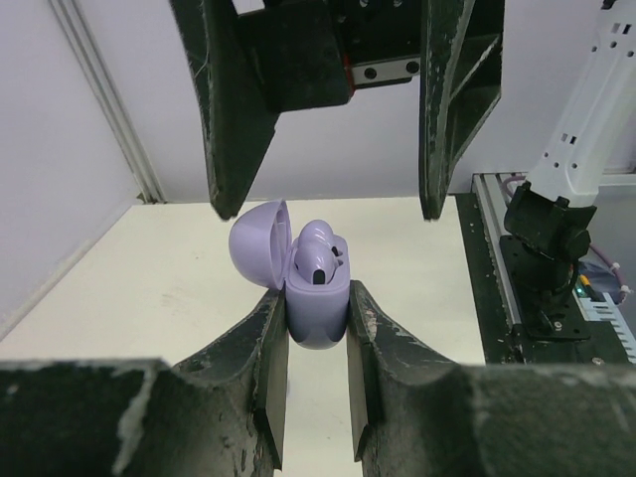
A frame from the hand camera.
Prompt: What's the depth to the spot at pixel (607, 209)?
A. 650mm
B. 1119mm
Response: A.

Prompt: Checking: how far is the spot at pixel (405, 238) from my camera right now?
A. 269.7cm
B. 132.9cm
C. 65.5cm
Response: C.

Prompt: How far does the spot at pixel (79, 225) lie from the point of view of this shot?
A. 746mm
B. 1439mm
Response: A.

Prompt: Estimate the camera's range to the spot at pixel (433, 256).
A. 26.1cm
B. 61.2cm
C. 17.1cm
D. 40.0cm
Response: B.

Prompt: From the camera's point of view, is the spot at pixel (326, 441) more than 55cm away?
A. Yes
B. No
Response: B.

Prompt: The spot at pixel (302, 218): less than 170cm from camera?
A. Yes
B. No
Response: A.

